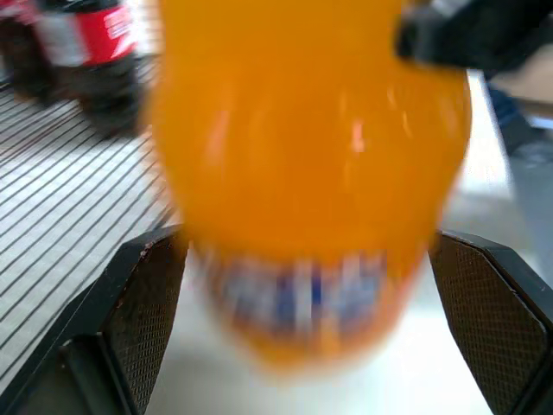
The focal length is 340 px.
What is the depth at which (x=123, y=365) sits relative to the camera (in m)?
0.060

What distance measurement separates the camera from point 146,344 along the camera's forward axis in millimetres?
67

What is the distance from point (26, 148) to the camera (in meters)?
0.283

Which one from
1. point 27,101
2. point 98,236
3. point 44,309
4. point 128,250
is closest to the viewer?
point 128,250

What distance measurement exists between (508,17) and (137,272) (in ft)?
0.348

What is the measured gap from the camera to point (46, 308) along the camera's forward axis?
17.9cm

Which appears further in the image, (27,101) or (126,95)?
(27,101)

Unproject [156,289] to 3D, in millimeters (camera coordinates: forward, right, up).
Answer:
(75, -26, -18)

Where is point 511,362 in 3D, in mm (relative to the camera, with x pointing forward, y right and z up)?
(63, 44, -29)

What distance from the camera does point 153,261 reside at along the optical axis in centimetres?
7.3

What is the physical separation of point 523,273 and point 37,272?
9.01 inches

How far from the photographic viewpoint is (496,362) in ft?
0.218

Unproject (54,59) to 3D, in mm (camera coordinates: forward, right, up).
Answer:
(246, -162, 110)

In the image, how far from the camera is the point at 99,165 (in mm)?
267

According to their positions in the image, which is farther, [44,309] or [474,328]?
[44,309]

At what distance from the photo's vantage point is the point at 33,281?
19.1 centimetres

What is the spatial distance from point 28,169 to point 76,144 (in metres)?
0.041

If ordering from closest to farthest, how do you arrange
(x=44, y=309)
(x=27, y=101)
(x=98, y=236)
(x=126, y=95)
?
(x=44, y=309) → (x=98, y=236) → (x=126, y=95) → (x=27, y=101)

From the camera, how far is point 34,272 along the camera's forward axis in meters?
0.196

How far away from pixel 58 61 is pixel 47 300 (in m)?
0.172

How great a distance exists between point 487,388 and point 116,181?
0.252 meters

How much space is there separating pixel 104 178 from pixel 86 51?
0.295ft
